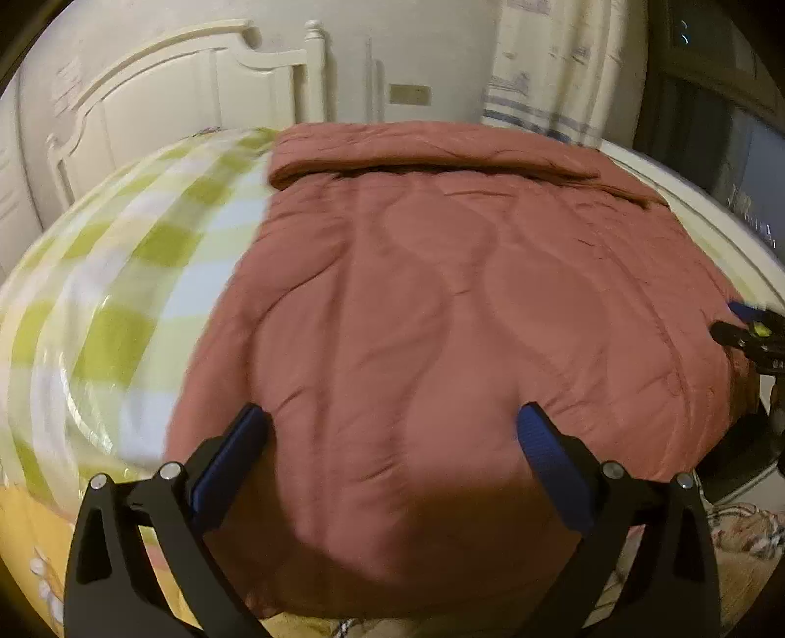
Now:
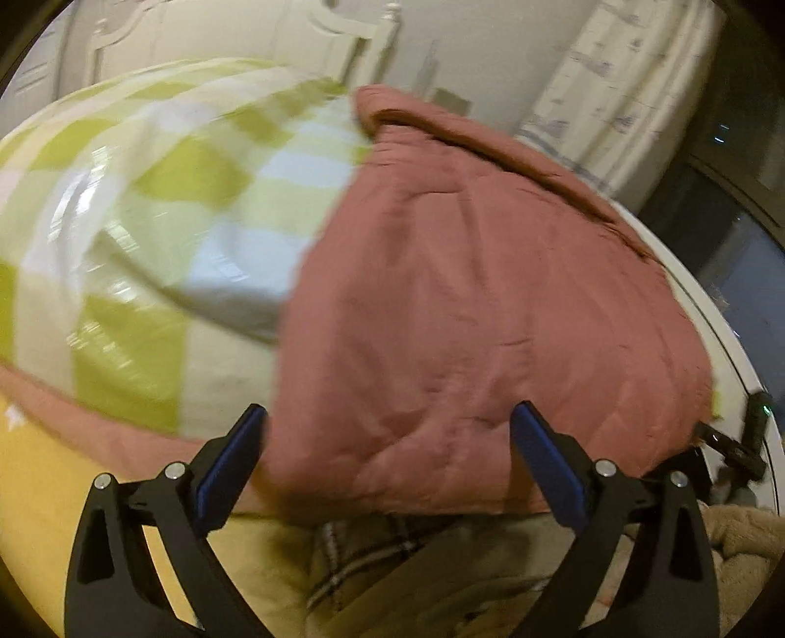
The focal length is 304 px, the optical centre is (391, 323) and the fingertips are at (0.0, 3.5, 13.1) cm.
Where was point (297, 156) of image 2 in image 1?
[197, 270]
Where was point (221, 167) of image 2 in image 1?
[125, 330]
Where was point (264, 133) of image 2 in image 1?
[173, 251]
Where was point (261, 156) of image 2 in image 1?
[166, 288]
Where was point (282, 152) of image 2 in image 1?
[186, 270]
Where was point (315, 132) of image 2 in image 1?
[225, 221]
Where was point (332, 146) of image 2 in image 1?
[233, 237]
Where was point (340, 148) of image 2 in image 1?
[241, 234]
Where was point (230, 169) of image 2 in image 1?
[134, 327]
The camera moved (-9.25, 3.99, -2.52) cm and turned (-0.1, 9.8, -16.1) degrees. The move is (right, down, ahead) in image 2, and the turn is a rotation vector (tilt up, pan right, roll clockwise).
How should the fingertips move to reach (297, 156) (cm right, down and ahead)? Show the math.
Same point in image 1: (197, 270)
Lens distortion: too large to triangulate
Depth by eye ≈ 18.9 cm
Right of the camera ≈ -6.8 cm
Down from the camera ≈ -12.1 cm
From the fingertips = (right, down, depth) − fingertips = (-6.8, -12.1, 18.9) − (0.0, 3.5, 13.1) = (-6.8, -15.6, 5.8) cm
Between the fingers? no
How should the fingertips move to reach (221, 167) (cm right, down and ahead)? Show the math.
Same point in image 1: (125, 330)
Lens distortion: too large to triangulate
Depth by eye ≈ 13.8 cm
Right of the camera ≈ -9.8 cm
Down from the camera ≈ -9.0 cm
From the fingertips = (right, down, depth) − fingertips = (-9.8, -9.0, 13.8) − (0.0, 3.5, 13.1) = (-9.8, -12.5, 0.7) cm
Between the fingers? no
